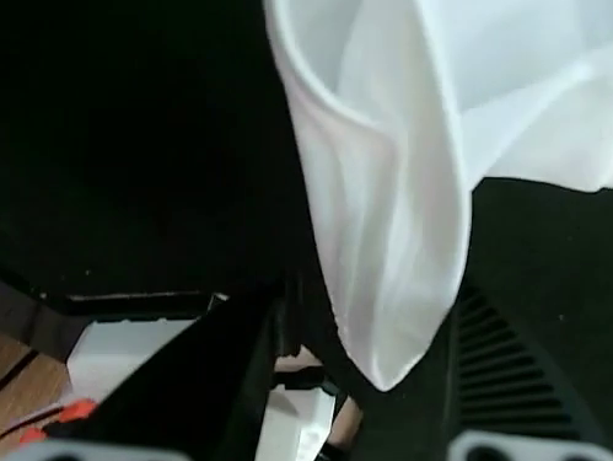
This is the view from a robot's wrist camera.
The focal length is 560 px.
**Question:** Would the spot at pixel (x=522, y=293) be more than 20in from the camera in this shot? Format: JSON
**Answer:** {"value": false}

**Question:** What distance is the spot at pixel (x=73, y=389) from the camera at? In inches, please. Format: JSON
**Answer:** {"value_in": 9.2}

**Question:** Has the spot at pixel (x=218, y=151) got more than 9.1in of space between it and the camera? Format: JSON
**Answer:** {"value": false}

**Question:** For this image, determine the depth of the spot at pixel (x=192, y=264). In inches, please. Format: JSON
**Answer:** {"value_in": 7.2}

**Question:** Please tell me the depth of the spot at pixel (x=485, y=169) as seen from the camera. In inches, please. Format: JSON
**Answer:** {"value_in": 4.9}

**Question:** What's the camera's distance to the spot at pixel (x=279, y=80)? In inches, please. Format: JSON
**Answer:** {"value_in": 5.1}

